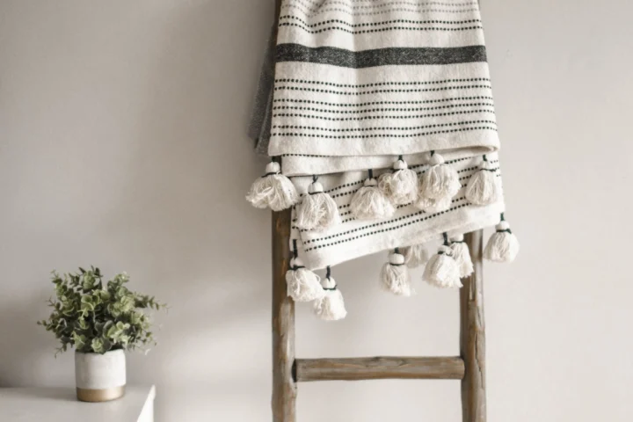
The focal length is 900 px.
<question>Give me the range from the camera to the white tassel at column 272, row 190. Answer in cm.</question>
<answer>~181.3 cm</answer>
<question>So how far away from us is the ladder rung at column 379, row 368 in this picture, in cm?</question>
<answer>~192.1 cm</answer>
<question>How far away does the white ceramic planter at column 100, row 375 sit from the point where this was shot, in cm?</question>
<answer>~184.9 cm</answer>
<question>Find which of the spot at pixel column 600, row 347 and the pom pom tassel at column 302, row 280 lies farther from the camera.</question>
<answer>The spot at pixel column 600, row 347</answer>
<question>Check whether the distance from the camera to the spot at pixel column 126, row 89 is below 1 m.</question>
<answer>No</answer>
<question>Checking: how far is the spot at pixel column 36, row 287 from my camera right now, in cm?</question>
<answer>~199.9 cm</answer>
